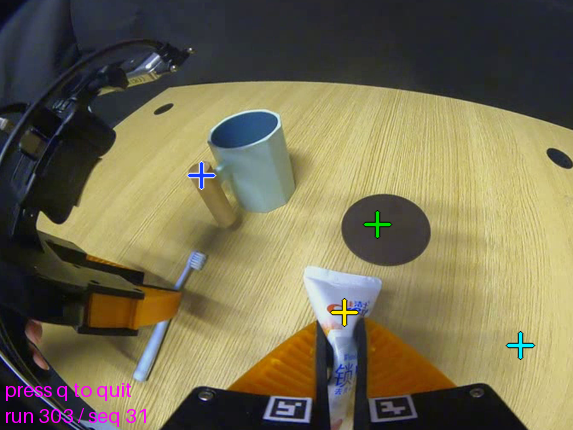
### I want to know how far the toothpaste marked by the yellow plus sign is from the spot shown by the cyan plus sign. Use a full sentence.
Measured point to point, the toothpaste marked by the yellow plus sign and the spot shown by the cyan plus sign are 167 mm apart.

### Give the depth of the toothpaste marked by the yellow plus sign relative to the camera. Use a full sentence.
From the look of it, the toothpaste marked by the yellow plus sign is 130 mm from the camera.

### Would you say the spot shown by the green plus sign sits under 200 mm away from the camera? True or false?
false

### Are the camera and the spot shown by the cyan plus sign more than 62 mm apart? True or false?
true

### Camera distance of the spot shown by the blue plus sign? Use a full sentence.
The spot shown by the blue plus sign sits 200 mm from the camera.

